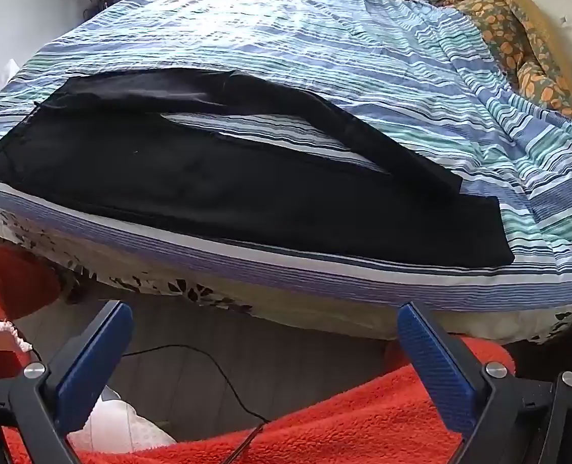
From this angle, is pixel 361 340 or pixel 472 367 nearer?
pixel 472 367

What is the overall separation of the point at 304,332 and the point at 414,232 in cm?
48.6

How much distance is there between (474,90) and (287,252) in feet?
2.454

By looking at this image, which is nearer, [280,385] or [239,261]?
[239,261]

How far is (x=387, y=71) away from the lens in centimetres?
71.8

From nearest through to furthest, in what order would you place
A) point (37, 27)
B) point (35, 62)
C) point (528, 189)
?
point (528, 189)
point (35, 62)
point (37, 27)

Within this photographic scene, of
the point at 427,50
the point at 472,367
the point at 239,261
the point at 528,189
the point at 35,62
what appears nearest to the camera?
the point at 472,367

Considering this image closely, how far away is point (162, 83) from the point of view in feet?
1.813

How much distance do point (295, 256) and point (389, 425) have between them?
21.6cm

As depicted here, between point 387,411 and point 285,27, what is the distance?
1.015 meters

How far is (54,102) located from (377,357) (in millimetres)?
982

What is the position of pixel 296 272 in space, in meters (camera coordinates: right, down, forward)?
(0.013, 0.047, 0.364)

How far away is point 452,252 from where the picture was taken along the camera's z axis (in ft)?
1.232

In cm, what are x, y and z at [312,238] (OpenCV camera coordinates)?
(3.2, 0.8, 37.0)

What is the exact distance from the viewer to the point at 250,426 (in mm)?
629

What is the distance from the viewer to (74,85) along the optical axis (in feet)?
1.777

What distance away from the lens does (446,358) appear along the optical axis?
84 millimetres

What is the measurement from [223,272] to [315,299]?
12.9 cm

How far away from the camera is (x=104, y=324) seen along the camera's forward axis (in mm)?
96

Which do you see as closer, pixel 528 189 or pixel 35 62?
pixel 528 189

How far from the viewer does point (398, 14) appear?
1103 millimetres

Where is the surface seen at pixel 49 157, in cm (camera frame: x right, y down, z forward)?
(-39.2, -11.9, 39.9)

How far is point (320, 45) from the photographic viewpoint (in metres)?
0.776
